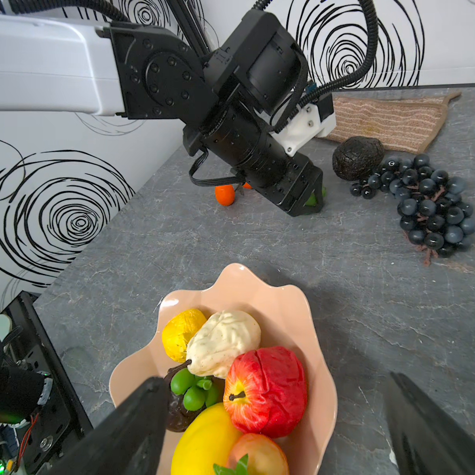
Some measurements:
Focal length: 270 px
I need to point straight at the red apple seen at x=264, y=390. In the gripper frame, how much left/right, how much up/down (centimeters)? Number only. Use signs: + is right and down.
[-0.6, 11.5]
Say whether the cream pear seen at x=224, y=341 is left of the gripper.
yes
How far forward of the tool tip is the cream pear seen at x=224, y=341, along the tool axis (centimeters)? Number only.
12.8
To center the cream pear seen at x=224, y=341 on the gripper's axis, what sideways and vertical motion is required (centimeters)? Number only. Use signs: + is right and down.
[-4.7, 11.7]
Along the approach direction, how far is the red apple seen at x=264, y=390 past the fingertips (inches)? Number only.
3.1
